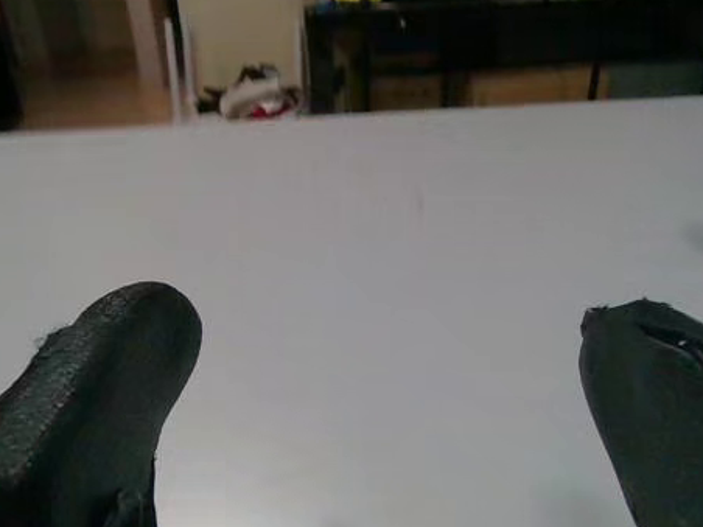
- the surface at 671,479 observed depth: 0.077m
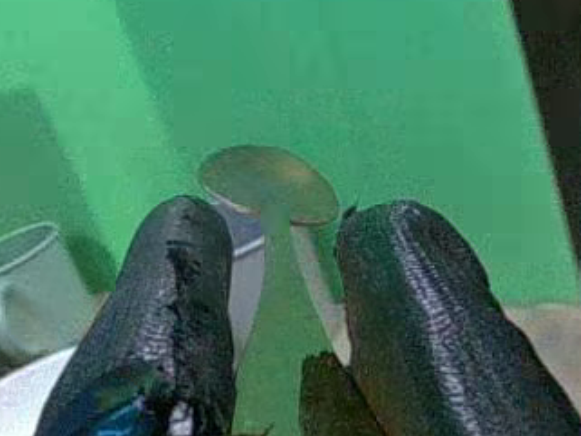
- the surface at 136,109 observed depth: 0.451m
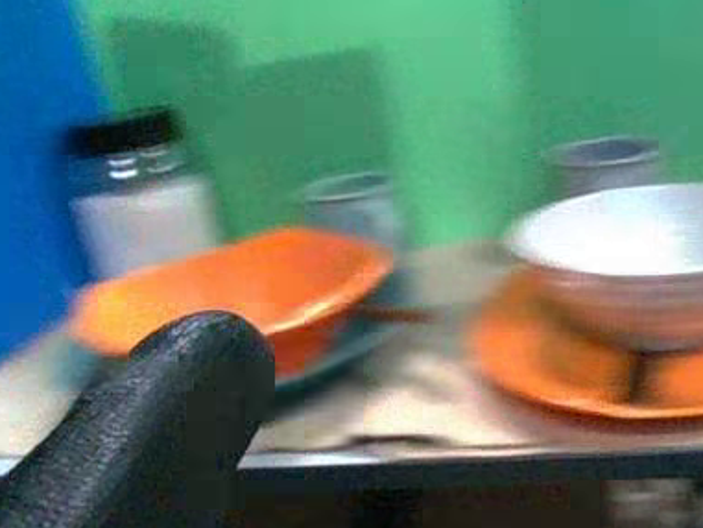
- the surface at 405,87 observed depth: 0.627m
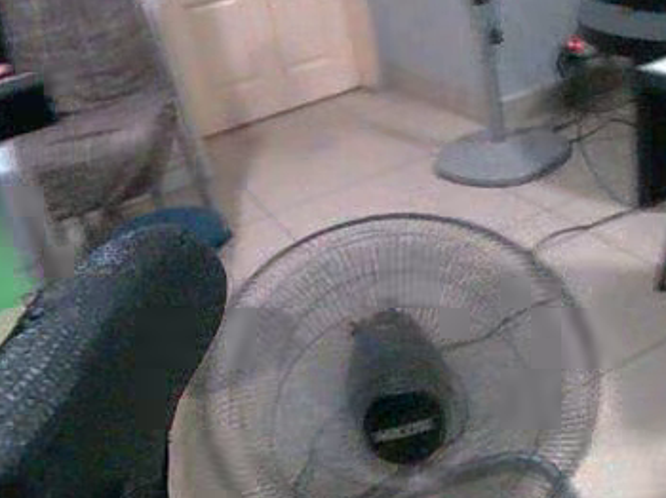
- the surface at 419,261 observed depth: 0.855m
